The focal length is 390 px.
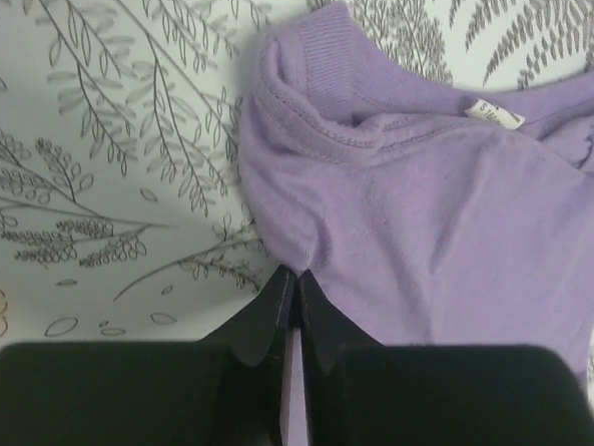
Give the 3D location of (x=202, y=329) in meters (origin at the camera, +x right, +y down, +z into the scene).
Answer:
(-0.035, 0.039, 0.144)

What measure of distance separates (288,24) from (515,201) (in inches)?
5.26

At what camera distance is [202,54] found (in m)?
0.11

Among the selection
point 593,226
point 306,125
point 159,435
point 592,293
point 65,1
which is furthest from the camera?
point 592,293

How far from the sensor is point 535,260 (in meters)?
0.21

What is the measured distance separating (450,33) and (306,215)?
0.09 meters

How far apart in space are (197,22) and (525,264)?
0.632 ft

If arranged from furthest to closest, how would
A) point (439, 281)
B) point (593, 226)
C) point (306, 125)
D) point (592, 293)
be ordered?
point (592, 293) > point (593, 226) > point (439, 281) > point (306, 125)

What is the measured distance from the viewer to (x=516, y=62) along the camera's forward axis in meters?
0.17

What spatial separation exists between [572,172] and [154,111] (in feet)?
0.64

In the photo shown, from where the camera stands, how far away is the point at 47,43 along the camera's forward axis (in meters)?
0.10

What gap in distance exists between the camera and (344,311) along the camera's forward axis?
0.528 feet

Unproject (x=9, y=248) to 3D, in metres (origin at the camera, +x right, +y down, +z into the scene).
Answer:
(-0.080, 0.007, 0.108)

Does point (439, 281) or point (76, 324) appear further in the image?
point (439, 281)

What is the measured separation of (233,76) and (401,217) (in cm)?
8.2

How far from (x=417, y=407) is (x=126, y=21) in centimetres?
11.2

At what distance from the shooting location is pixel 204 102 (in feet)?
0.39

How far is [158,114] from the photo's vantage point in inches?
4.46

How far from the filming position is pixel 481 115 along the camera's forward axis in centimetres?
16.0

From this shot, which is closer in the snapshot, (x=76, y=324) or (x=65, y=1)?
(x=65, y=1)

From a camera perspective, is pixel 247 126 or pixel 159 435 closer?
pixel 159 435

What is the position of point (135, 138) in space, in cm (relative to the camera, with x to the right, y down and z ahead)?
(-4.6, -2.4, 11.3)

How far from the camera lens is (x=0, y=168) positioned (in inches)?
3.99
